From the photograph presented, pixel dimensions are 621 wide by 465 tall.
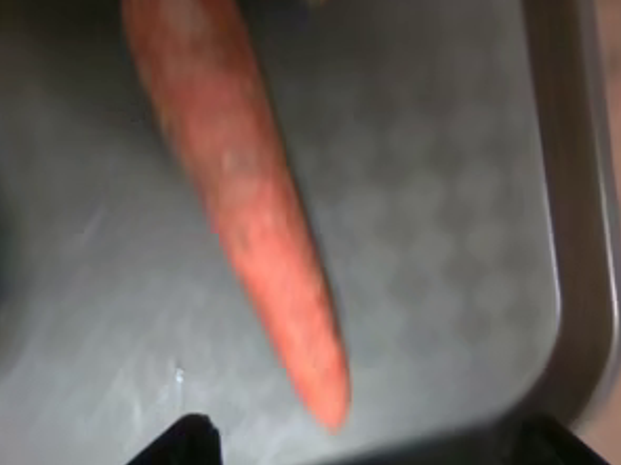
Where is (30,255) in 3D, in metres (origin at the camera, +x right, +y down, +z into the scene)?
(-0.075, 0.006, 0.189)

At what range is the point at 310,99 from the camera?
0.618 ft

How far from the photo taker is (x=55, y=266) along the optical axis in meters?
0.190

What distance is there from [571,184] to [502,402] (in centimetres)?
7.2

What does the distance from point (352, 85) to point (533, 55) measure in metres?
0.054

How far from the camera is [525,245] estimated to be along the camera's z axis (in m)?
0.204

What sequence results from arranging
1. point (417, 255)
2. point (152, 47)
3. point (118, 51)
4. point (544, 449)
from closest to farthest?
point (544, 449), point (152, 47), point (118, 51), point (417, 255)

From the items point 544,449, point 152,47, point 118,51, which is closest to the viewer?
point 544,449

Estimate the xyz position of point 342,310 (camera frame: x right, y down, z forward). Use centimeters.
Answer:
(1.0, 2.3, 20.2)

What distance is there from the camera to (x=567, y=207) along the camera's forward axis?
0.664 feet

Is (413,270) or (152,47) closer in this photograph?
(152,47)

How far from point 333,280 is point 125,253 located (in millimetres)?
58

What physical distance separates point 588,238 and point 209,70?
4.89 inches

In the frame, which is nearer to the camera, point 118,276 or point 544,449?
point 544,449

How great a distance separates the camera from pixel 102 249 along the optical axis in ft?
0.625

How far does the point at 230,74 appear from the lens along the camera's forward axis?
16.0 centimetres

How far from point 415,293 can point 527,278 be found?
35 mm

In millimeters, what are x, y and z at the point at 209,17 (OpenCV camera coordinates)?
(-23, -49, 156)

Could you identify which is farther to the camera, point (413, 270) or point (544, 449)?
point (413, 270)

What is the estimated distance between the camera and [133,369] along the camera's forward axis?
19.8 centimetres

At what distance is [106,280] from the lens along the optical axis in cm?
19.2

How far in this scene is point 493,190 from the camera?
0.654 ft

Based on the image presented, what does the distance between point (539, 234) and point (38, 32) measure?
5.93 inches
